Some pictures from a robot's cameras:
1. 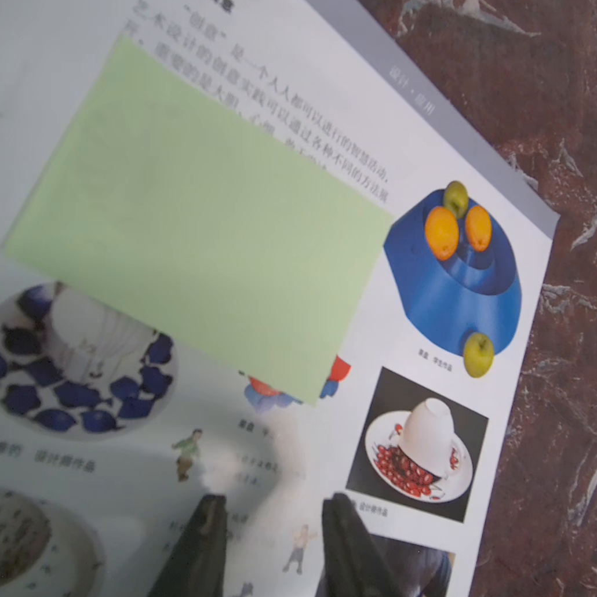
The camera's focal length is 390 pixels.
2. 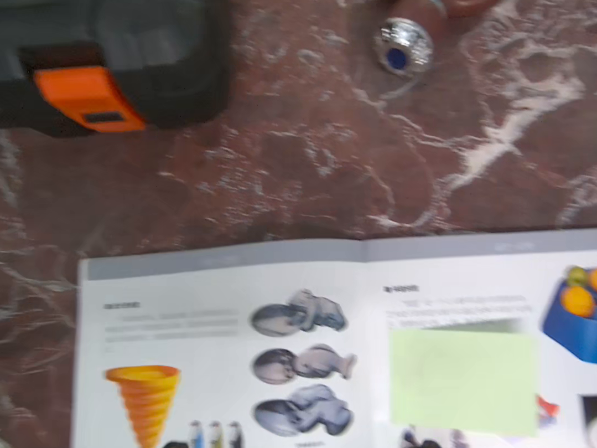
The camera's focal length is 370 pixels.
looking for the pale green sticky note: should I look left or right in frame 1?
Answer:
left
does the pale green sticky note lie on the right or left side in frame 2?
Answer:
right
